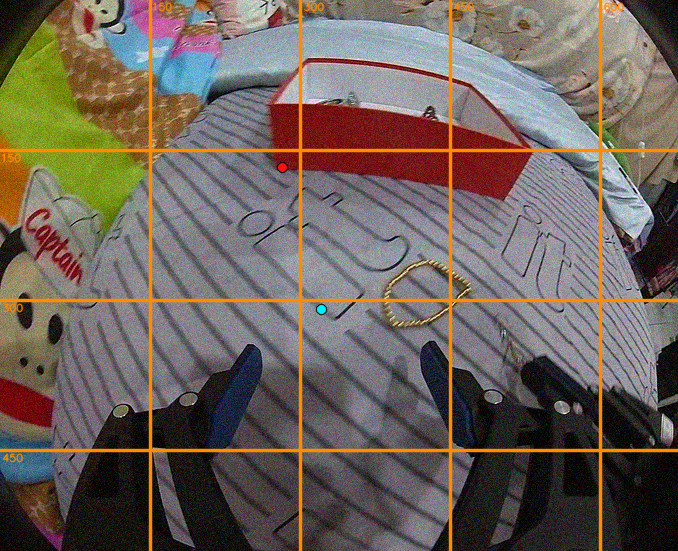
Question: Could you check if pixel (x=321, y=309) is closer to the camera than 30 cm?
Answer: yes

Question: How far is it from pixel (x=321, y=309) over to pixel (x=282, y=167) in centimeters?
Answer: 13.5

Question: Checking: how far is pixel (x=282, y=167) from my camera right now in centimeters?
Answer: 21.2

